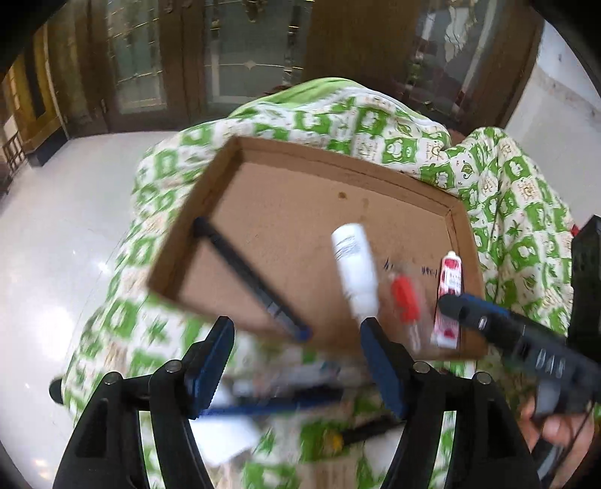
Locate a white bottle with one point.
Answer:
(355, 263)

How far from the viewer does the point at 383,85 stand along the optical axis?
2.560 feet

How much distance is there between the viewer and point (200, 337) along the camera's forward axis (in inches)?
6.52

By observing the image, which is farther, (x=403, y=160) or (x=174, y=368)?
(x=403, y=160)

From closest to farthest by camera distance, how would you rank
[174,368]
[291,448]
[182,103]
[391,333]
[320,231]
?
[174,368], [291,448], [391,333], [320,231], [182,103]

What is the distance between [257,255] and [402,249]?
152 millimetres

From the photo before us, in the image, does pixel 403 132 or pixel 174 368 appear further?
pixel 403 132

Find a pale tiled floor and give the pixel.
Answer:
(56,233)

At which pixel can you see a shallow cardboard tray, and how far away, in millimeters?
[338,158], 250 millimeters

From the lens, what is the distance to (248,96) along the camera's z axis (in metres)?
0.947

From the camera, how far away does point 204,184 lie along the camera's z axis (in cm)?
20.7

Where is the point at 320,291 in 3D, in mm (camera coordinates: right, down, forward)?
(20, 30, 199)

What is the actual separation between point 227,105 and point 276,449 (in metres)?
1.334

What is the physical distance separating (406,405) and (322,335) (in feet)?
0.406

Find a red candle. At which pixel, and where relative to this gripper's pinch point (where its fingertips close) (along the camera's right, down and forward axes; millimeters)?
(404, 301), offset (97, 5, 59)

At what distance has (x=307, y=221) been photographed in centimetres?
23.5

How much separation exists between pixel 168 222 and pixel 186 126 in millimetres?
1259

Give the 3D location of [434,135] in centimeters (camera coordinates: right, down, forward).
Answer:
(17.5, -15.5, 22.7)

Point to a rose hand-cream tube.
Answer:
[449, 293]

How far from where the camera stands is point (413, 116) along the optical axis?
24.4 centimetres

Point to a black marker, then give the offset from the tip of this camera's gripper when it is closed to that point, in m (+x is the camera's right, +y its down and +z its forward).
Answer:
[244, 275], offset (-0.043, -0.020, 0.057)

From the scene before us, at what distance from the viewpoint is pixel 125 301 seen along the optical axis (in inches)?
6.87

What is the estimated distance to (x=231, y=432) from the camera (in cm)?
13.0
